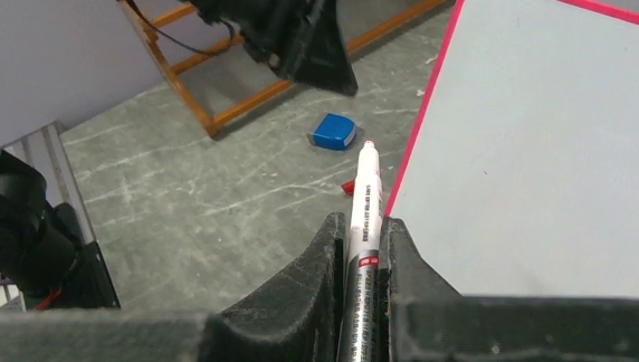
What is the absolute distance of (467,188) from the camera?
33.0cm

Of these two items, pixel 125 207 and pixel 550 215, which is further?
pixel 125 207

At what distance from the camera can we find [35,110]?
772 mm

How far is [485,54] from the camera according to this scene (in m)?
0.31

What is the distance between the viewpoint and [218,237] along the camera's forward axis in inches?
22.33

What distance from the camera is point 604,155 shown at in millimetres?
254

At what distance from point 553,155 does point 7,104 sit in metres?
0.76

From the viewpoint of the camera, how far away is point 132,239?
23.64 inches

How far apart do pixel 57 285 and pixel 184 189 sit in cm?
16.6

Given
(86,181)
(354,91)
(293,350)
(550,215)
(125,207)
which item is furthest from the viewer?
(86,181)

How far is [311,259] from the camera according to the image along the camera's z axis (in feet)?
0.37

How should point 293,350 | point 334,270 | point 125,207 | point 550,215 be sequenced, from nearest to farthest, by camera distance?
point 293,350 → point 334,270 → point 550,215 → point 125,207

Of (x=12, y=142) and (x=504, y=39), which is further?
(x=12, y=142)

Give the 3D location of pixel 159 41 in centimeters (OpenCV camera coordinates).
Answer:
(-24.0, -21.2, 77.2)

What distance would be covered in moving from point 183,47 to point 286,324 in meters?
0.78

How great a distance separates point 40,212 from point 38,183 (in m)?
0.03

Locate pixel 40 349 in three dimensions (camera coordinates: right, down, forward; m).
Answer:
(-0.019, 0.011, 0.036)

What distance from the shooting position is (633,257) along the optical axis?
0.823 feet

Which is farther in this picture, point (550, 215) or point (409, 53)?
point (409, 53)

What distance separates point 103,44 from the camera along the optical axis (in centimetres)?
75.7

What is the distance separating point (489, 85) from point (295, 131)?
37.3 cm

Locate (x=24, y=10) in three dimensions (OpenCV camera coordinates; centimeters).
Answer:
(-38.4, -22.5, 68.8)

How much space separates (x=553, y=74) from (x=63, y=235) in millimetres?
533
